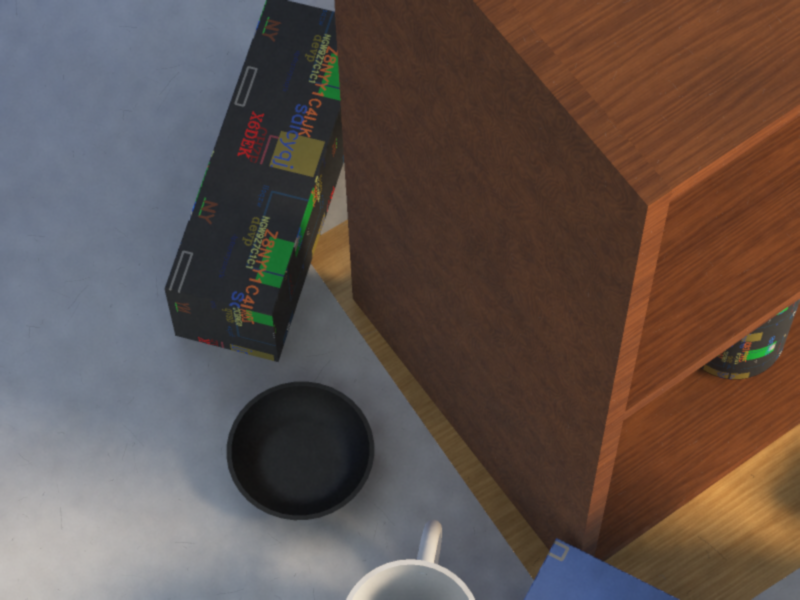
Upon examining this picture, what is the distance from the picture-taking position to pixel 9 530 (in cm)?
145.7

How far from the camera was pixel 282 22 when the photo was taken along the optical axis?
1.518 m

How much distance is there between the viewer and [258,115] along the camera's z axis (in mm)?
1491

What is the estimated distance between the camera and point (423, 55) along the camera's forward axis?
111.8cm

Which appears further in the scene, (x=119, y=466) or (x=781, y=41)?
(x=119, y=466)

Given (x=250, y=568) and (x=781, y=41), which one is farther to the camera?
(x=250, y=568)

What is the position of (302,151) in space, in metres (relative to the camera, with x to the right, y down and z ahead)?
(-0.060, -0.092, 1.480)

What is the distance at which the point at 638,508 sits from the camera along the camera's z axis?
56.93 inches

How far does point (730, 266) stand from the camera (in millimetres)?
1239

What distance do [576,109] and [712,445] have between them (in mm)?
509

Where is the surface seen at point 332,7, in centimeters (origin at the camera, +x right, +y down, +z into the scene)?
(-4.5, -19.6, 160.7)

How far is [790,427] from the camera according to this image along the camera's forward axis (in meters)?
1.474

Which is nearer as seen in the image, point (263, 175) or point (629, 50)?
point (629, 50)

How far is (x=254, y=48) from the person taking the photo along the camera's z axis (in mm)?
1510

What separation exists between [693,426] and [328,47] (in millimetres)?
329

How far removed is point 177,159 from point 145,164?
0.069 feet

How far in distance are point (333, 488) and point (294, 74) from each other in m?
0.261
